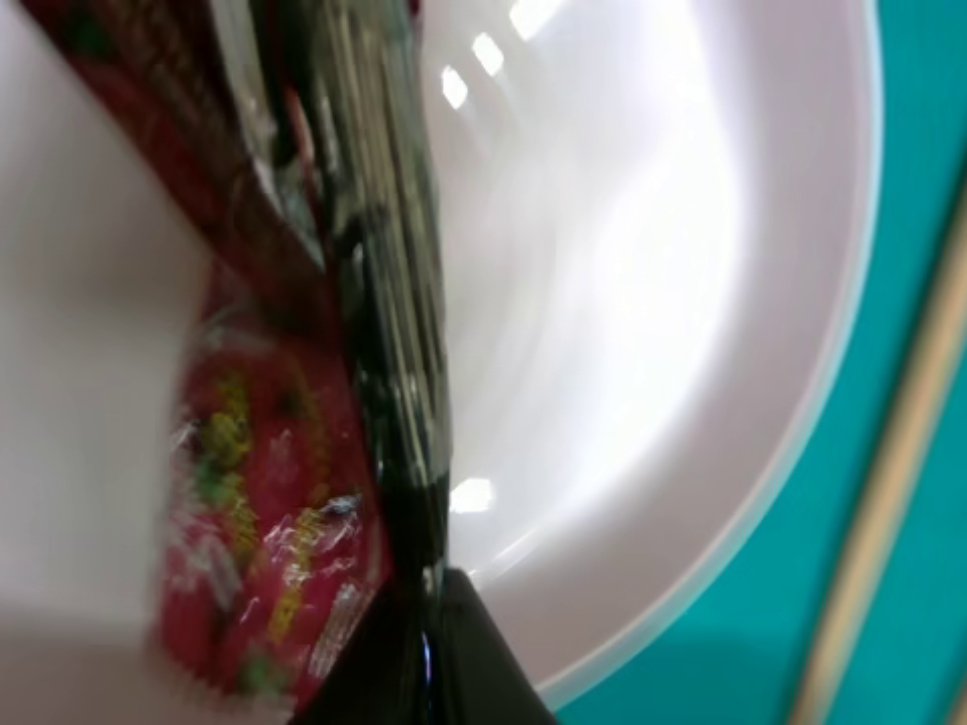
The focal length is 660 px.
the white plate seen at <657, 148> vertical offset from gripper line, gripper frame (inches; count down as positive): -2
